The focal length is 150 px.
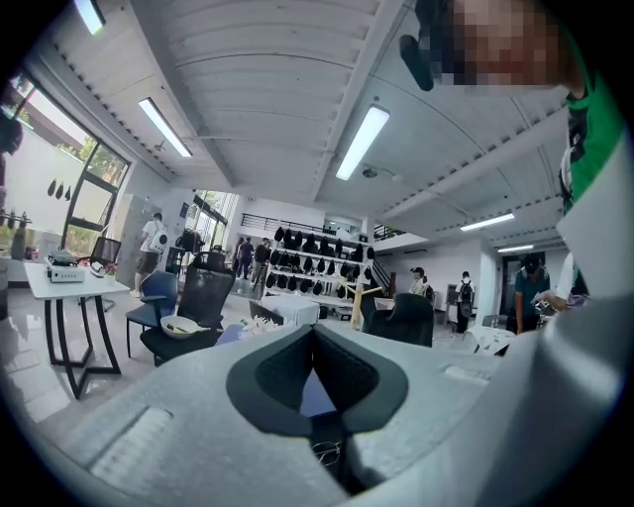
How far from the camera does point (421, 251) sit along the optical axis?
5400 millimetres

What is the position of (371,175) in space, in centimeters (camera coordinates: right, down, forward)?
(80.4, -104.8, 187.1)

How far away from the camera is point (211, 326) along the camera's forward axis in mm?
888

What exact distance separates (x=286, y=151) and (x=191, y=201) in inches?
159.33

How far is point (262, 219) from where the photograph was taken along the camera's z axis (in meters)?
6.023

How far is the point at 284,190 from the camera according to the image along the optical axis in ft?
10.997

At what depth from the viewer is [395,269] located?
6.469 metres

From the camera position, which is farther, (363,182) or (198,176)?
(198,176)

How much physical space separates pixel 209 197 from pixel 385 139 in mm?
5834

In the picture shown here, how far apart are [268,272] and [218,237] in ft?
14.515

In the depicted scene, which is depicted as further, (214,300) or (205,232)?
(205,232)

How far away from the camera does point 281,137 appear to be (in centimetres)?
181.1

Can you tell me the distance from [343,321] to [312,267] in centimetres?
135.5

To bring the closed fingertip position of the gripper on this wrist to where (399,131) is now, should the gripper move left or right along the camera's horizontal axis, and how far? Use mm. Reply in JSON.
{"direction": "right", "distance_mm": 1038}

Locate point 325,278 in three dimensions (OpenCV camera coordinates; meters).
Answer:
(0.217, 0.525, 2.800)

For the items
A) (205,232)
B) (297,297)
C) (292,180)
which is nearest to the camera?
(297,297)

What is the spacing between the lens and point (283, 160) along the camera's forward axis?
2.337 m

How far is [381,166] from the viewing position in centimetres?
210.2

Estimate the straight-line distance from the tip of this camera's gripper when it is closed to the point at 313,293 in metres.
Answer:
2.740

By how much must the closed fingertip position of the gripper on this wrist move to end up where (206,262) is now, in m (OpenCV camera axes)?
(-1.007, 0.056, 1.110)

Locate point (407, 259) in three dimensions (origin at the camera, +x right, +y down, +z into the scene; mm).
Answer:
(4112, 386, 5945)

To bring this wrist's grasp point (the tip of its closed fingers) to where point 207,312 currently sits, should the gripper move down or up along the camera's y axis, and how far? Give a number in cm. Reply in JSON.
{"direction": "down", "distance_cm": 49.0}

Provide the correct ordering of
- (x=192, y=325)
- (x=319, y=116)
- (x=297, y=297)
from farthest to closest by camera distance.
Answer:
(x=297, y=297) > (x=319, y=116) > (x=192, y=325)

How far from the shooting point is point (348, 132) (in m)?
1.596

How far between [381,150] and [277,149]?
155.9 centimetres

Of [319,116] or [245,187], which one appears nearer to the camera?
[319,116]

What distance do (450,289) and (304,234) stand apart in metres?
4.754
